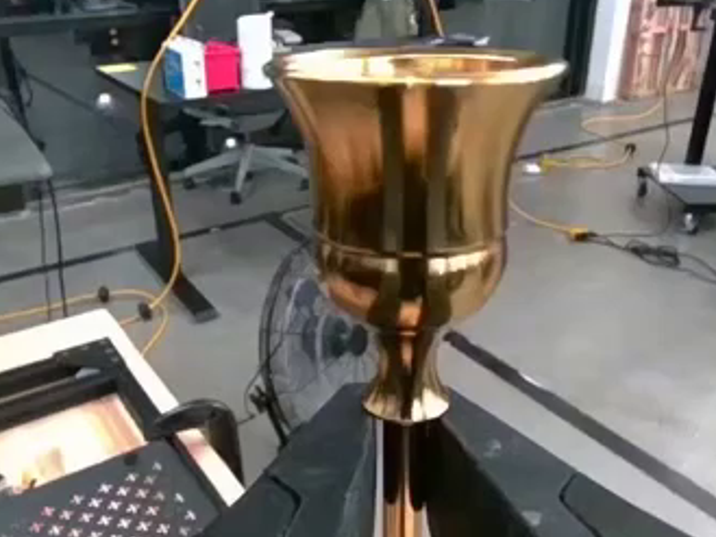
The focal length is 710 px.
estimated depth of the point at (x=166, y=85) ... 232.7 centimetres.
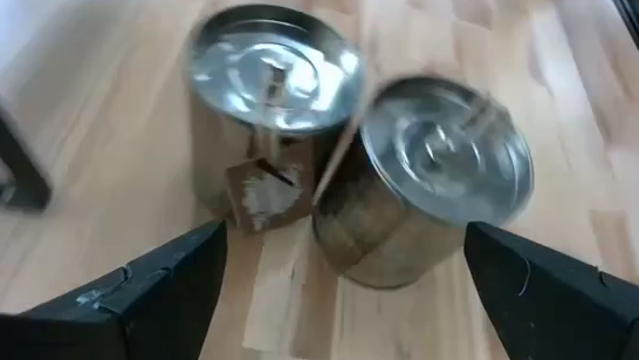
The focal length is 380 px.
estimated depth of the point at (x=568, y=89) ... 35.5 centimetres.
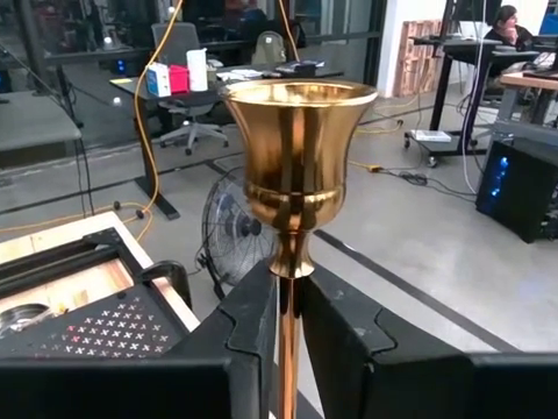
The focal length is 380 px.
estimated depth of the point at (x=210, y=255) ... 160.6 centimetres.
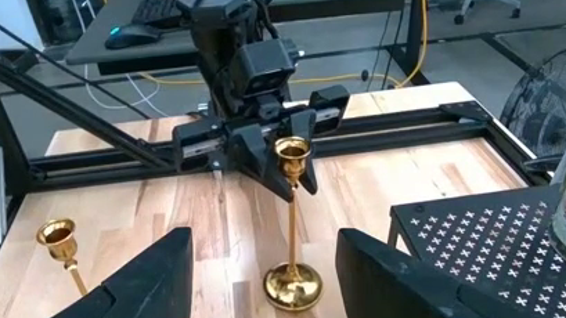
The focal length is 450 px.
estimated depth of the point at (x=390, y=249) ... 9.4 centimetres.
